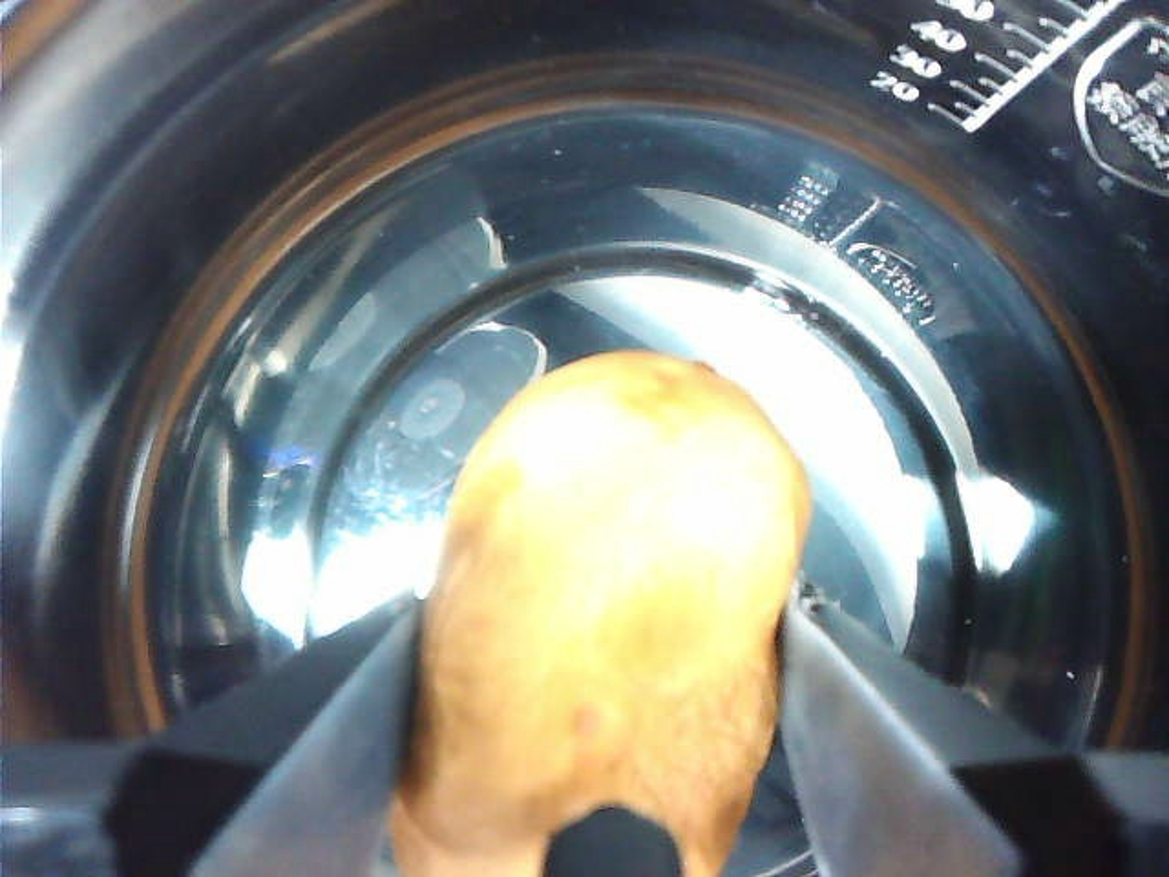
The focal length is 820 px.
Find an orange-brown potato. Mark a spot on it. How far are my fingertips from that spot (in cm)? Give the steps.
Where the fingertips would meet: at (598, 594), depth ≈ 13.4 cm
Orange-brown potato: at (612, 605), depth ≈ 10.1 cm
Forward = object depth − fingertip depth = 10.1 − 13.4 = -3.3 cm
Right of the fingertips ≈ 0.2 cm
Down from the fingertips ≈ -0.5 cm
Distance = √(forward² + right² + down²) = √((-3.3)² + 0.2² + (-0.5)²) = 3.3 cm
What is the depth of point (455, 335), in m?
0.175
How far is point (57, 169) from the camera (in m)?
0.102
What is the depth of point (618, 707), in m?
0.100
